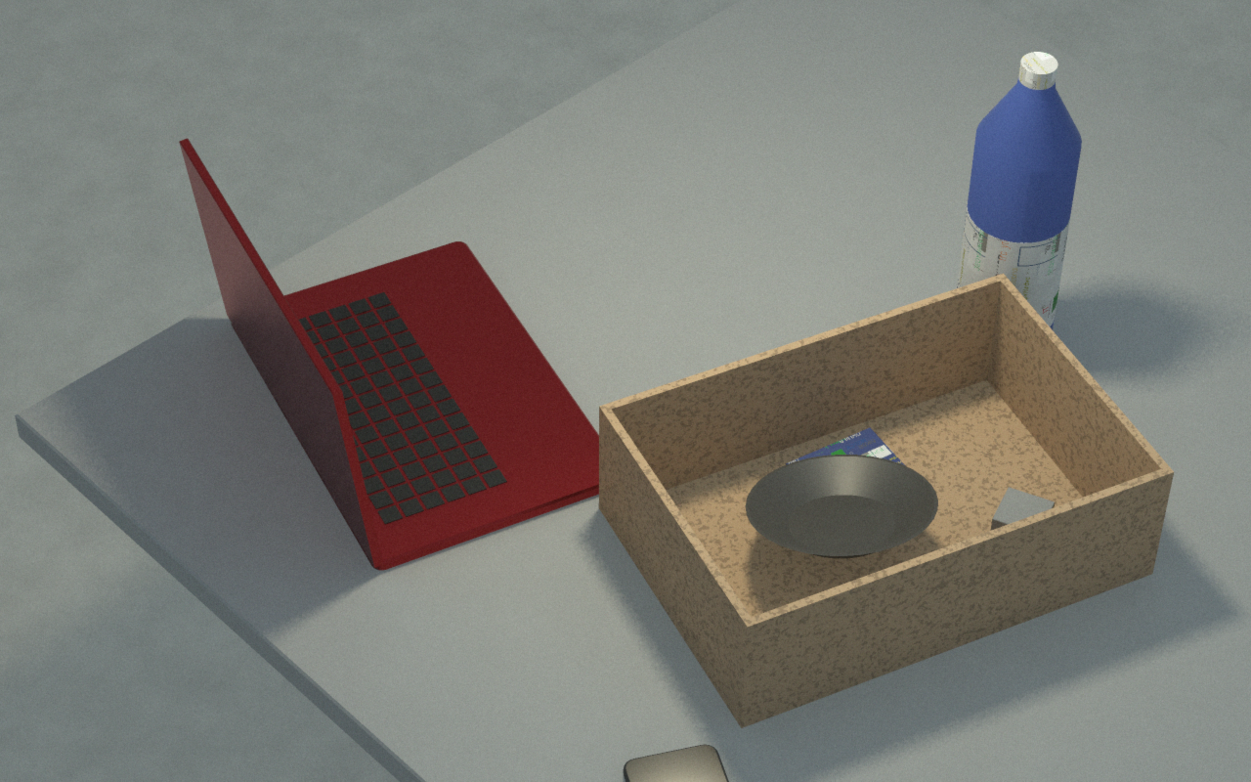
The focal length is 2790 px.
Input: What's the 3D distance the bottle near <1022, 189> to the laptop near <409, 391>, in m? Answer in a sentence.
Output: As the crow flies, the bottle near <1022, 189> to the laptop near <409, 391> is 0.55 meters.
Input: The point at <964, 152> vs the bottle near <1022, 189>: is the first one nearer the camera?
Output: No.
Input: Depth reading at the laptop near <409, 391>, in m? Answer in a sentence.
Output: From the lens, the laptop near <409, 391> is about 2.42 meters away.
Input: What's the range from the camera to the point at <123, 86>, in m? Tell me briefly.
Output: The point at <123, 86> is at a depth of 3.82 meters.
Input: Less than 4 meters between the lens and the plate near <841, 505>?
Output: Yes.
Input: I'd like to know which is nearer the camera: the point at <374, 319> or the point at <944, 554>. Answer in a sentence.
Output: Of the point at <944, 554> and the point at <374, 319>, the one nearer the lens is the point at <944, 554>.
